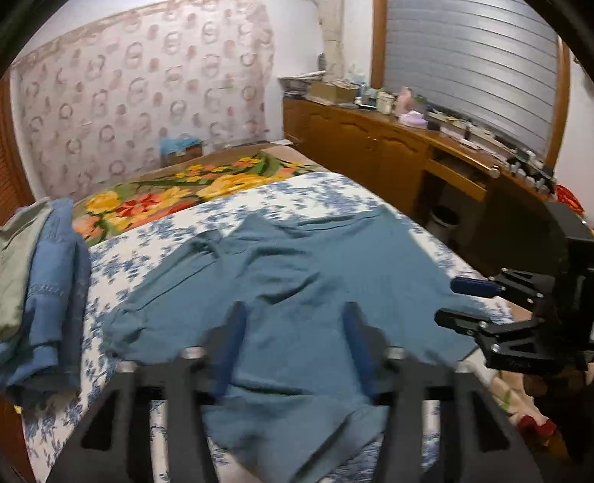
(1) Let me know the depth of the flowered blanket at pixel (155, 200). (in metres) Just the number.
Solution: 0.97
(2) What's the length of the vector from the flowered blanket at pixel (155, 200) to the wooden cabinet at pixel (362, 146), in metres? Just the number.
Solution: 1.40
(3) What distance is the wooden cabinet at pixel (362, 146) from the camera at, in metres? Just the number.
Solution: 1.61
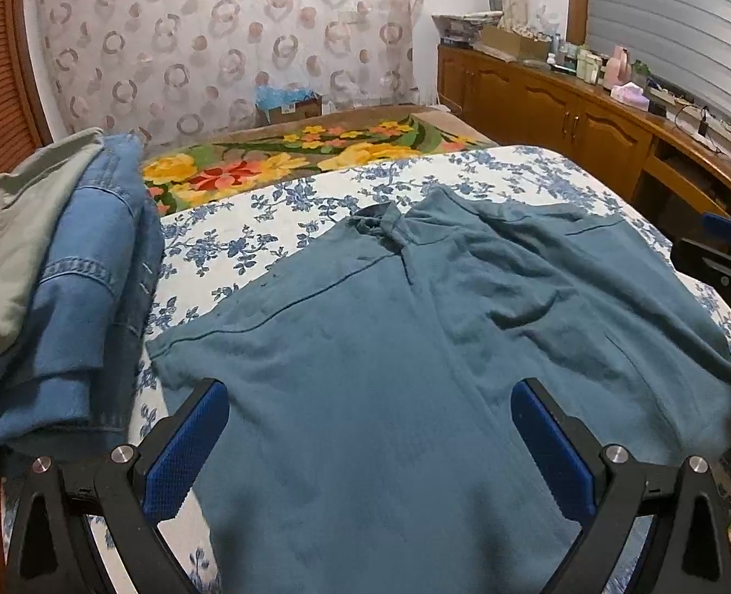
(4) Let me know the depth of the point at (516, 382). (in metres) Just the number.
Solution: 0.19
(5) What's the length of the vector from the pants at pixel (378, 337) to the point at (634, 196), in metres? Just the number.
Solution: 1.49
(6) What distance is the pants at pixel (378, 337) from the camera at, in metres? Just the number.
Solution: 0.22
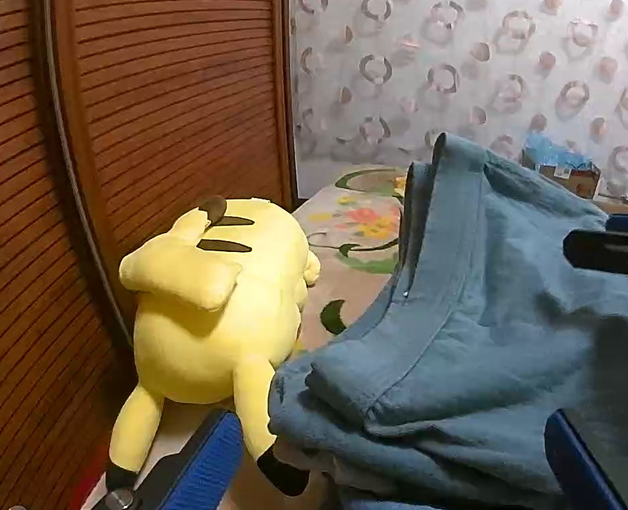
(7) Let me know the depth of the yellow plush toy at pixel (215, 311). (in metres) Just the number.
Solution: 0.52
(8) What's the length of the vector from the pants at pixel (471, 392) to the yellow plush toy at pixel (215, 311), in metres? Just the number.
Solution: 0.41
(9) What distance is the pants at pixel (471, 392) from the camera at, in metres? Just the number.
Solution: 0.15
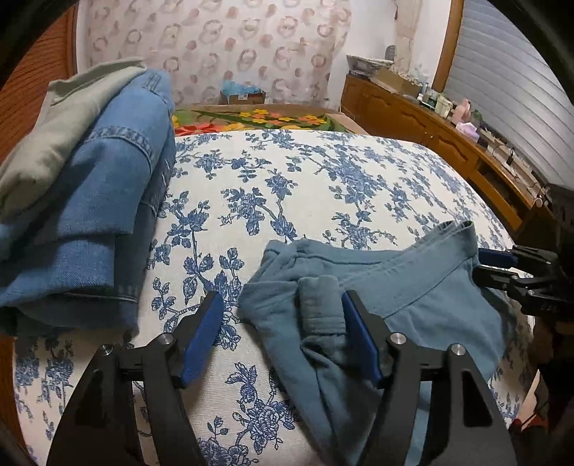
(10) Let me know the depth of the wooden dresser at pixel (448, 140). (in metres) Just the number.
Solution: 1.07
(11) What's the length of the vector from the white bedspread at pixel (305, 201) to the wooden dresser at pixel (448, 140), in metres? Just the number.
Solution: 1.54
(12) What distance is the white bedspread at pixel (305, 201) from the camera at, in metres? Just the number.
Solution: 0.22
